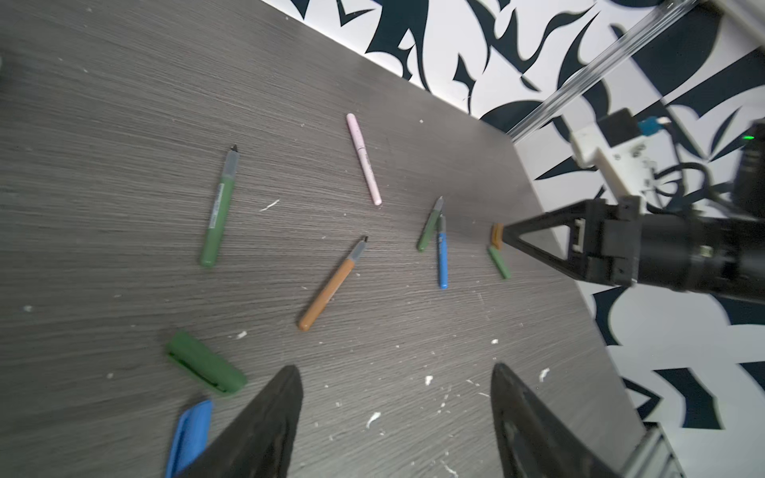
Prompt: Which direction along the image's vertical axis must the gripper shift to point at the blue cap at pixel 191,435?
Response: down

Prompt: Which way is the blue cap at pixel 191,435 from the fingertips, left or right, and how far, in centimeters?
Response: 12.4 centimetres left

Prompt: If I'm looking through this camera, how far away is the blue cap at pixel 191,435, in centimeters?
Response: roughly 16.7 centimetres

